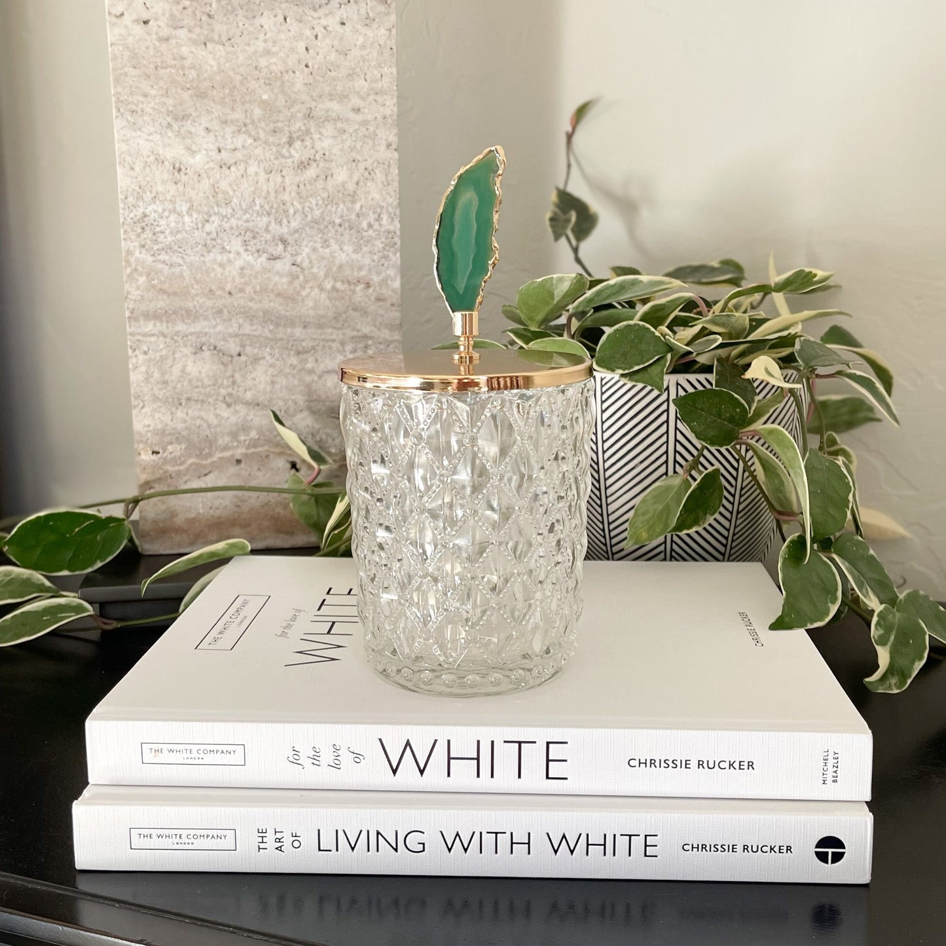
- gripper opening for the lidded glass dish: 86 millimetres
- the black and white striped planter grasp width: 113 millimetres
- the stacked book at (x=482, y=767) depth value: 478 millimetres
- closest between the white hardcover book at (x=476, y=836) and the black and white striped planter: The white hardcover book
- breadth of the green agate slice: 21 millimetres
